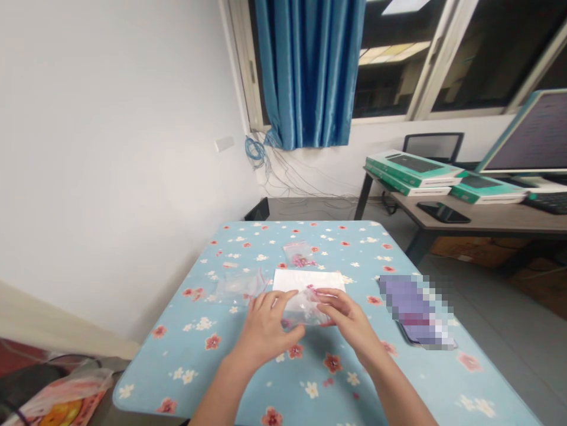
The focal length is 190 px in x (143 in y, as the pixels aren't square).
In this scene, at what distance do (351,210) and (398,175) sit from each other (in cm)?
118.9

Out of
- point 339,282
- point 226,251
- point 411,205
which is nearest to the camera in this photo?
point 339,282

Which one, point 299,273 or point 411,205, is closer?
point 299,273

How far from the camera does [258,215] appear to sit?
149.2 centimetres

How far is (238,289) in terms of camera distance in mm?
442

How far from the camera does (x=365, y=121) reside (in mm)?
2104

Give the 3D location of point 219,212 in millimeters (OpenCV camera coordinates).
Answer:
(-407, -1, 1174)

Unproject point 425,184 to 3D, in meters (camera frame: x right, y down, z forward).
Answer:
(0.534, -0.141, 0.753)

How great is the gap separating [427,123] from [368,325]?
2378mm

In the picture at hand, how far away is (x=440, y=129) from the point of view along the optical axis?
1.79 m

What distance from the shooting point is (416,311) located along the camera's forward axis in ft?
1.25

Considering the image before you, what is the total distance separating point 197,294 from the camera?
1.458 ft

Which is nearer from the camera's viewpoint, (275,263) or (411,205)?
(275,263)

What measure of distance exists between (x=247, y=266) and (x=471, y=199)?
822 mm

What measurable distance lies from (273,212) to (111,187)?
1.64 metres

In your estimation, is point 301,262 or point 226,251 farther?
point 226,251

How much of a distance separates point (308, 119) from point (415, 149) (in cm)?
113.4

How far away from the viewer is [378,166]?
1.05 m

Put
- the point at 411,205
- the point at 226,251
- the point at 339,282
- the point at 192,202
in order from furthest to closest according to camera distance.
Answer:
the point at 192,202, the point at 411,205, the point at 226,251, the point at 339,282

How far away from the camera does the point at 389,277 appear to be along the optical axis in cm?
46.6

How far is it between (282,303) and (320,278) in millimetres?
198

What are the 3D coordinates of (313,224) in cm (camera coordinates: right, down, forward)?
(10.8, 5.8, 70.9)

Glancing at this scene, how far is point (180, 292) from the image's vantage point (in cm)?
45.5
